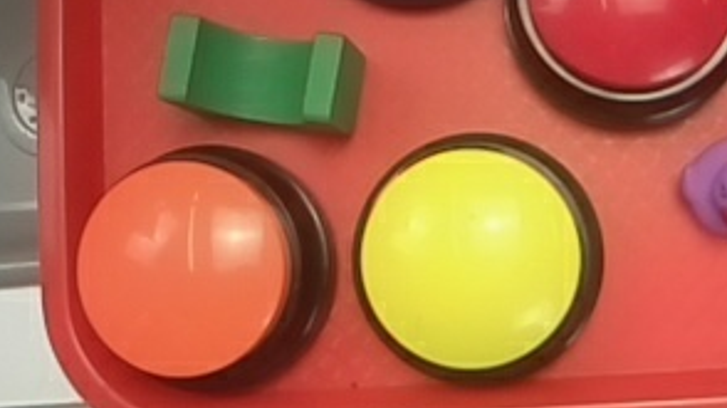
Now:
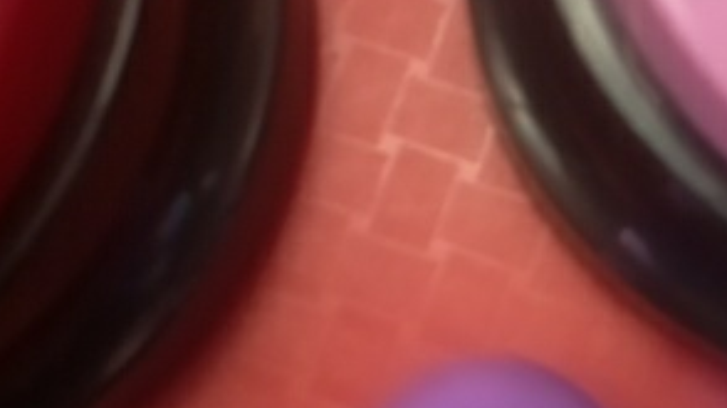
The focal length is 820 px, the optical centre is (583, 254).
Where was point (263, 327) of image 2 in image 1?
[701, 118]
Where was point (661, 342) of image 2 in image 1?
out of view
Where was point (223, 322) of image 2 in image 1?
[692, 113]
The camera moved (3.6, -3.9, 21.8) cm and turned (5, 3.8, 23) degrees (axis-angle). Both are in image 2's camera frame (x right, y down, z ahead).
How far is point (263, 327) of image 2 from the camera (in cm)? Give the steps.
Same point in image 1: (701, 118)
Lens distortion: small
Corrected for the turn = (701, 118) rotated by (-5, -3.8, -23) degrees = (599, 165)
Disparity in x = 599 - 263 = 336 px
Pixels from centre = 599 - 583 = 16 px
Depth = (focal length * move right - pixels from centre * move ahead) / disparity = (820 * 3.6 - 16 * 21.8) / 336 = (2952 - 348.8) / 336 = 2603.2 / 336 = 7.7 cm
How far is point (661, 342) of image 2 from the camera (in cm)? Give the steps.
Same point in image 1: out of view, so can't triangulate
Estimated depth ~ 7.8 cm
